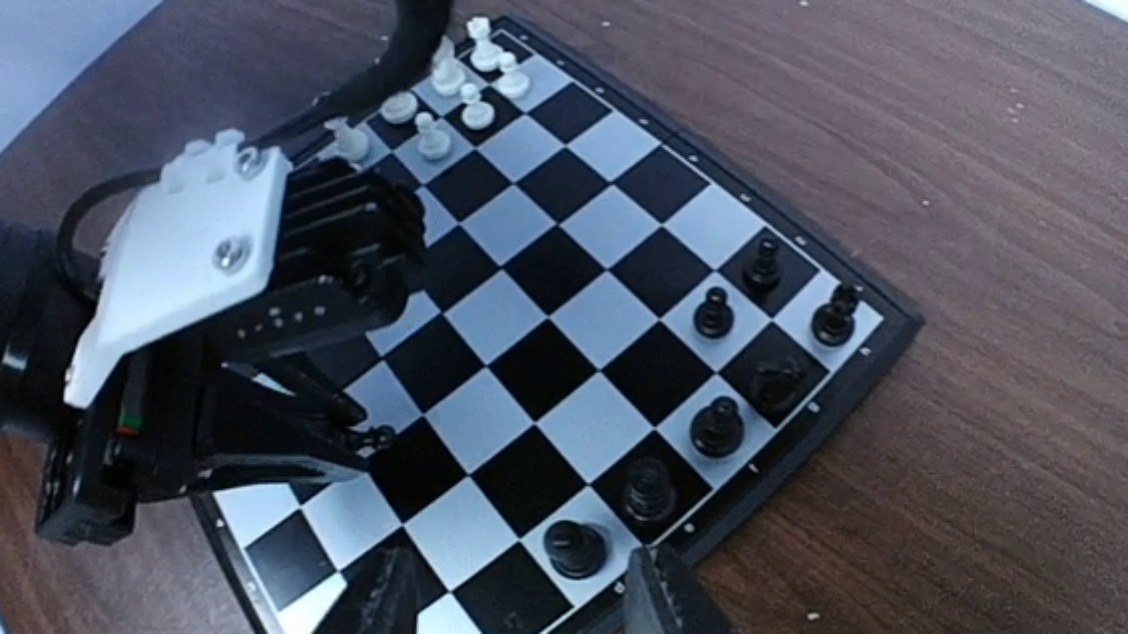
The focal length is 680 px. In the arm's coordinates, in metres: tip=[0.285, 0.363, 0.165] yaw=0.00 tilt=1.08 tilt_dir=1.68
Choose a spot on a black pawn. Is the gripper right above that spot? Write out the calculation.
Black pawn: at (572, 545)
Where the gripper would land: (604, 625)
Offset right in the image ~ -0.008 m
Offset up in the image ~ 0.027 m
Image right, in the arm's axes = (cos(yaw), sin(yaw)) = (cos(0.00), sin(0.00)) = (1.000, 0.000)
Image up, in the arm's axes = (-sin(yaw), cos(yaw)) = (0.000, 1.000)
Move = offset right * image right + offset up * image up = -0.008 * (1.000, 0.000) + 0.027 * (0.000, 1.000) = (-0.008, 0.027) m
New position = tip + move = (0.285, 0.363) + (-0.008, 0.027) = (0.277, 0.390) m
Length of the move = sqrt((-0.008)**2 + 0.027**2) = 0.028 m
Lined up (within 0.02 m)? 0.028 >= 0.02, so no
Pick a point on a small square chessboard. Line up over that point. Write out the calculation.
Small square chessboard: at (547, 363)
Where the gripper would land: (604, 625)
Offset right in the image ~ -0.016 m
Offset up in the image ~ 0.100 m
Image right, in the arm's axes = (cos(yaw), sin(yaw)) = (cos(0.00), sin(0.00)) = (1.000, 0.000)
Image up, in the arm's axes = (-sin(yaw), cos(yaw)) = (0.000, 1.000)
Move = offset right * image right + offset up * image up = -0.016 * (1.000, 0.000) + 0.100 * (0.000, 1.000) = (-0.016, 0.100) m
New position = tip + move = (0.285, 0.363) + (-0.016, 0.100) = (0.269, 0.463) m
Length of the move = sqrt((-0.016)**2 + 0.100**2) = 0.101 m
Lined up before moving (within 0.02 m)? 0.101 >= 0.02, so no
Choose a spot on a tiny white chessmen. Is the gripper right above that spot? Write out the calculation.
Tiny white chessmen: at (431, 144)
Where the gripper would land: (604, 625)
Offset right in the image ~ -0.068 m
Offset up in the image ~ 0.219 m
Image right, in the arm's axes = (cos(yaw), sin(yaw)) = (cos(0.00), sin(0.00)) = (1.000, 0.000)
Image up, in the arm's axes = (-sin(yaw), cos(yaw)) = (0.000, 1.000)
Move = offset right * image right + offset up * image up = -0.068 * (1.000, 0.000) + 0.219 * (0.000, 1.000) = (-0.068, 0.219) m
New position = tip + move = (0.285, 0.363) + (-0.068, 0.219) = (0.217, 0.582) m
Length of the move = sqrt((-0.068)**2 + 0.219**2) = 0.229 m
Lined up (within 0.02 m)? 0.229 >= 0.02, so no
